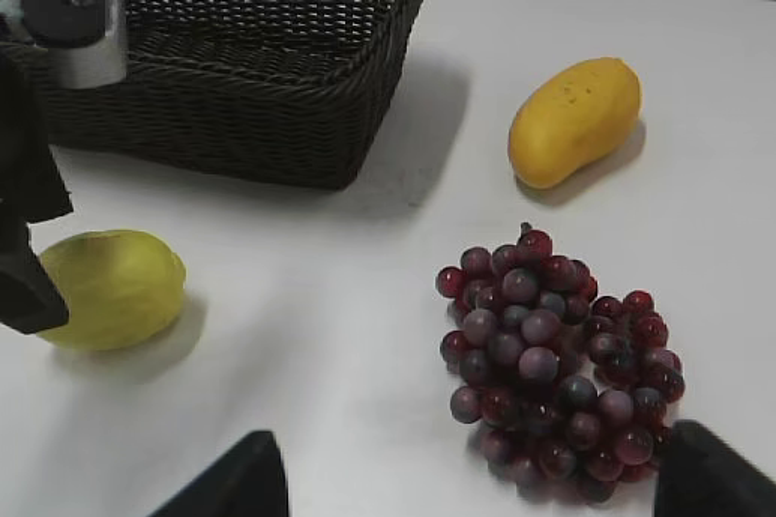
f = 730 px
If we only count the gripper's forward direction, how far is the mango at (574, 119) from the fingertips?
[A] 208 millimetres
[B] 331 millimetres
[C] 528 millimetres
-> B
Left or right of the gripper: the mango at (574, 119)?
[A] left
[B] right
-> B
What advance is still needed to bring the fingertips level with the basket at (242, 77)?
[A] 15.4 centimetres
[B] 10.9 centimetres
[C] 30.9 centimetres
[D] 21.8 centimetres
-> C
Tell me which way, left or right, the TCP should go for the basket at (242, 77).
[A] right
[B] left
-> B
